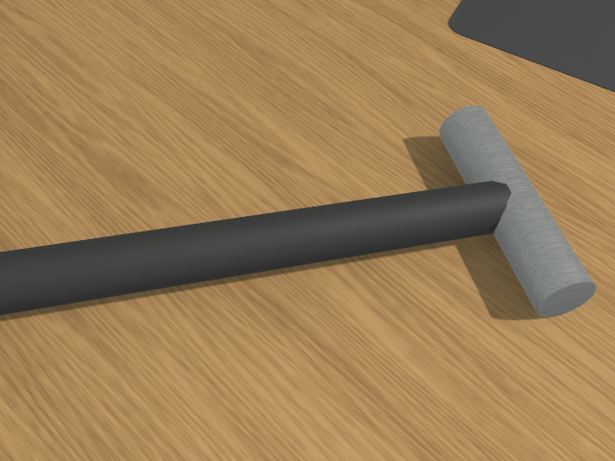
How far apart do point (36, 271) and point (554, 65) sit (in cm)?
32.1

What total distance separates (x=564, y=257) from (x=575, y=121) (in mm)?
130

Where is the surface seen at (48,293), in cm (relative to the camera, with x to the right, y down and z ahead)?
(-10.0, 2.4, 26.5)

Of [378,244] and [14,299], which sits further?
[378,244]

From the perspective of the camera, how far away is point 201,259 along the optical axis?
278 mm

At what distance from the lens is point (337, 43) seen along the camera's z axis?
1.353 ft

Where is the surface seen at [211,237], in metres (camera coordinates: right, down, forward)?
(-0.039, 0.003, 0.280)

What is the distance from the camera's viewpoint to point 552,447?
0.869 ft

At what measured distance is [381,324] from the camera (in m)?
0.292

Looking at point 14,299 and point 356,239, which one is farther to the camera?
point 356,239

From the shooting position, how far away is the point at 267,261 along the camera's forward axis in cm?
28.7

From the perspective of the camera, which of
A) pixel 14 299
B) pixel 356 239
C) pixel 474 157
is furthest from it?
pixel 474 157

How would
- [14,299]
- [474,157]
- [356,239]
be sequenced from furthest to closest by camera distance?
[474,157] → [356,239] → [14,299]

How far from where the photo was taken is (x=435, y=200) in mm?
305

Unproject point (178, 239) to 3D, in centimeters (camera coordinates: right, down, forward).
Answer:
(-5.2, 0.4, 27.7)

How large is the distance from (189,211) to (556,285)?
16.5 cm

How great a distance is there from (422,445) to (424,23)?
276 mm

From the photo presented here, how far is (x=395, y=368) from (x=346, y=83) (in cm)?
17.9

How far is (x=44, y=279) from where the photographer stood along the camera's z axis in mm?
263

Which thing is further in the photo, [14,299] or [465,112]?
[465,112]

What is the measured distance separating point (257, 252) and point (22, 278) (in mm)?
91

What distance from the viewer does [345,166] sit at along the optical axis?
34.8 centimetres

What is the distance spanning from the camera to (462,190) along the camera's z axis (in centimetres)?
31.1
